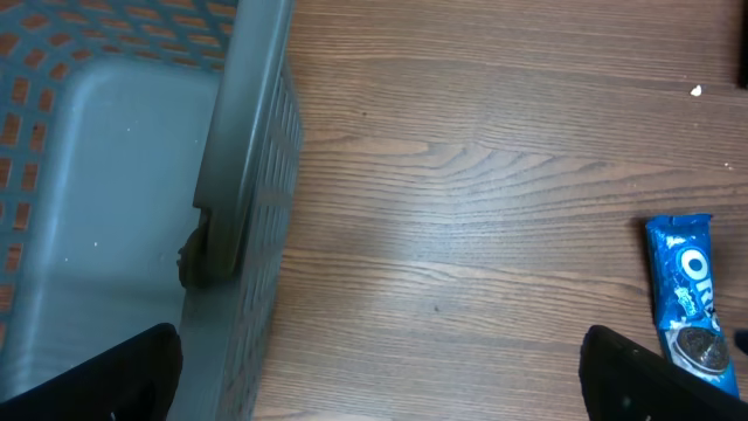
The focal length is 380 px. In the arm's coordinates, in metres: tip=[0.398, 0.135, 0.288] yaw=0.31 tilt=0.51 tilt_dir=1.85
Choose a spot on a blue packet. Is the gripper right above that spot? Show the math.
Blue packet: at (690, 331)
Going straight down, the gripper lands at: (369, 258)
Gap right in the image ~ 0.314 m
Gap up in the image ~ -0.066 m
Image right, in the arm's axes = (cos(yaw), sin(yaw)) = (cos(0.31), sin(0.31)) = (0.952, 0.305)
Image up, in the arm's axes = (-sin(yaw), cos(yaw)) = (-0.305, 0.952)
Move = gap right * image right + gap up * image up = 0.314 * (0.952, 0.305) + (-0.066) * (-0.305, 0.952) = (0.319, 0.033) m
Target = tip + move = (0.398, 0.135) + (0.319, 0.033) = (0.717, 0.168) m
Length of the move = sqrt(0.319**2 + 0.033**2) = 0.321 m
Lined up (within 0.02 m)? 0.321 >= 0.02, so no
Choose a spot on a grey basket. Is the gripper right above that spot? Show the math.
Grey basket: at (152, 138)
Going straight down, the gripper lands at: (369, 258)
Gap right in the image ~ -0.225 m
Gap up in the image ~ 0.120 m
Image right, in the arm's axes = (cos(yaw), sin(yaw)) = (cos(0.31), sin(0.31)) = (0.952, 0.305)
Image up, in the arm's axes = (-sin(yaw), cos(yaw)) = (-0.305, 0.952)
Move = gap right * image right + gap up * image up = -0.225 * (0.952, 0.305) + 0.120 * (-0.305, 0.952) = (-0.251, 0.046) m
Target = tip + move = (0.398, 0.135) + (-0.251, 0.046) = (0.147, 0.181) m
Length of the move = sqrt((-0.251)**2 + 0.046**2) = 0.255 m
Lined up (within 0.02 m)? 0.255 >= 0.02, so no
